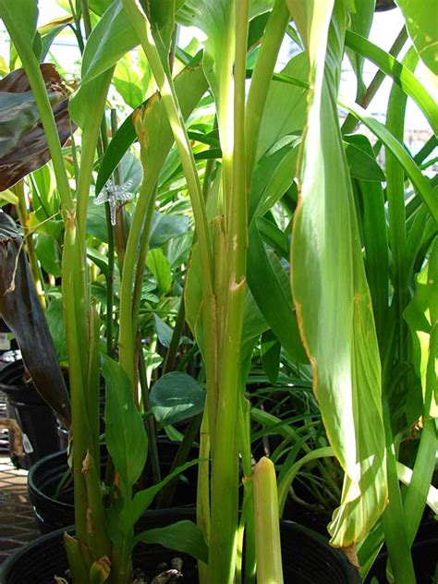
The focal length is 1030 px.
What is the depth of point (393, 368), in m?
1.453
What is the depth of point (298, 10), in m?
0.935
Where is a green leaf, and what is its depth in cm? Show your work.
Location: (273, 294)
Edges: (249, 229), (299, 362)
Apparent size = sqrt((299 - 249)^2 + (362 - 229)^2) = 142 px
Actual size: about 16.9 cm
Distance from the camera = focal length * actual size / apparent size = 1030 * 16.9 / 142 = 122.6 cm
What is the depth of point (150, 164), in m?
1.284
